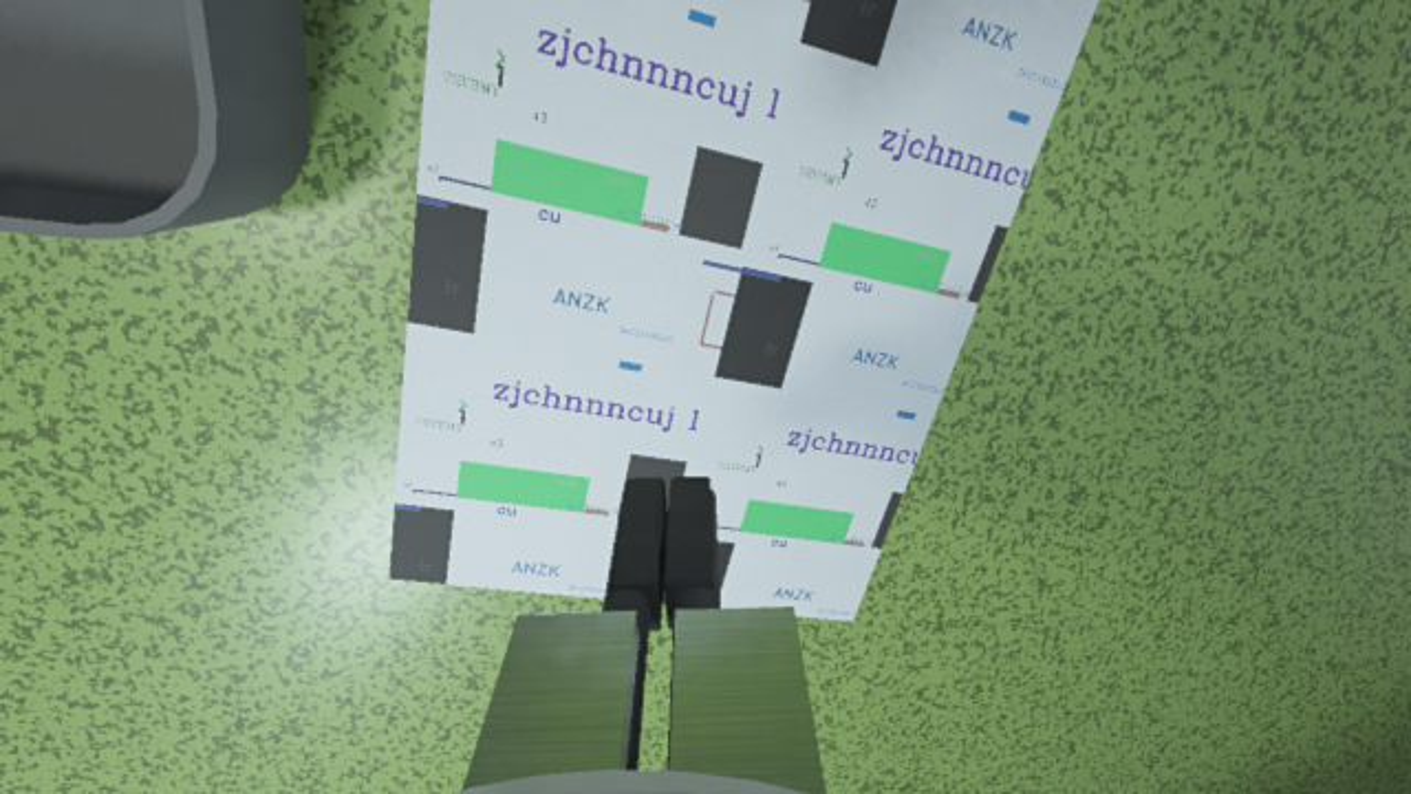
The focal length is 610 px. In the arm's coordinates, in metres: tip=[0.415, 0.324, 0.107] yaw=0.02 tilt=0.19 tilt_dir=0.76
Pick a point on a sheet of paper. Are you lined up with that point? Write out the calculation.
Sheet of paper: at (702, 272)
Going straight down, the gripper lands at: (642, 347)
Offset right in the picture ≈ 0.024 m
Offset up in the picture ≈ 0.027 m
Picture right, in the arm's axes = (cos(yaw), sin(yaw)) = (cos(0.02), sin(0.02)) = (1.000, 0.020)
Picture up, in the arm's axes = (-sin(yaw), cos(yaw)) = (-0.020, 1.000)
Move = offset right × picture right + offset up × picture up = 0.024 × (1.000, 0.020) + 0.027 × (-0.020, 1.000) = (0.023, 0.027) m
New position = tip + move = (0.415, 0.324) + (0.023, 0.027) = (0.438, 0.351) m
Length of the move = √(0.023² + 0.027²) = 0.035 m
Lined up (within 0.02 m)? 0.035 ≥ 0.02, so no
